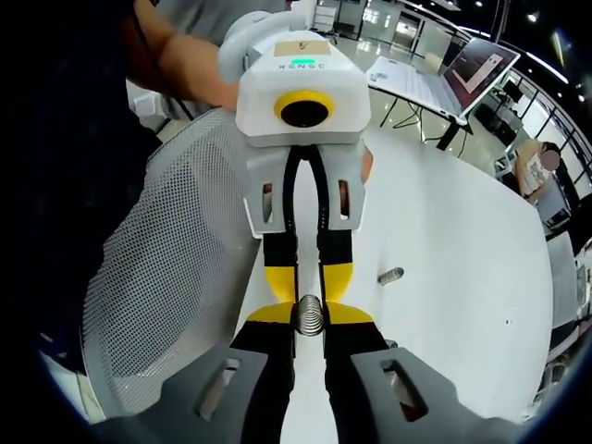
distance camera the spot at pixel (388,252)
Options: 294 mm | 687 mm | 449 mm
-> 294 mm
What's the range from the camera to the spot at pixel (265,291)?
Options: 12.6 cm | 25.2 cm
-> 25.2 cm
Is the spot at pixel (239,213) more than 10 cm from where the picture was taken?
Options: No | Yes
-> Yes
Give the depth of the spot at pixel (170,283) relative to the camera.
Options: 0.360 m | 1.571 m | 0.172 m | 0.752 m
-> 0.172 m
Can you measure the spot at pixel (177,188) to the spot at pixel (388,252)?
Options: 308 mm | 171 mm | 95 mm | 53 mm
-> 308 mm
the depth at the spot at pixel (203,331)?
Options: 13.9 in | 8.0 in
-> 8.0 in
